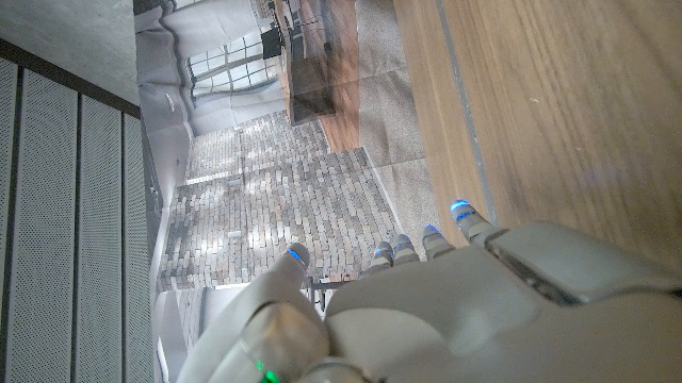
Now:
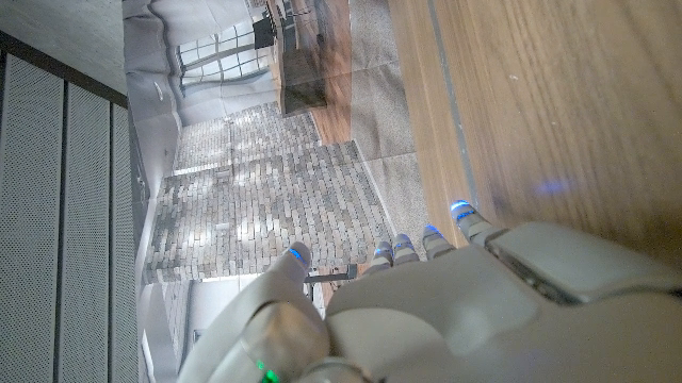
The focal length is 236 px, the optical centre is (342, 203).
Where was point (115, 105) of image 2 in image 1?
[126, 115]
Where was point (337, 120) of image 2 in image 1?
[345, 127]
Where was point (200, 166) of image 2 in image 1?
[212, 175]
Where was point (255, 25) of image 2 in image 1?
[263, 35]
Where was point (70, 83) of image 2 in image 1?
[84, 95]
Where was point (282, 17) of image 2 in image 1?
[290, 27]
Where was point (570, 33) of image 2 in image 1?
[596, 66]
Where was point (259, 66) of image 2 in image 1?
[268, 76]
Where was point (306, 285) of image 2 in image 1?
[317, 291]
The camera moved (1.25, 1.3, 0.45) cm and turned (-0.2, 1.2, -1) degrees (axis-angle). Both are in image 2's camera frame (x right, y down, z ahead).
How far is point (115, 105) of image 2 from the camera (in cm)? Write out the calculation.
Match in image 1: (126, 115)
Lens distortion: small, but non-square pixels can throw off triangulation
Depth ≈ 140.2 cm
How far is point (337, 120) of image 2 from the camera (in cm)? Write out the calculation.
Match in image 1: (345, 127)
Lens distortion: small, but non-square pixels can throw off triangulation
Depth ≈ 58.9 cm
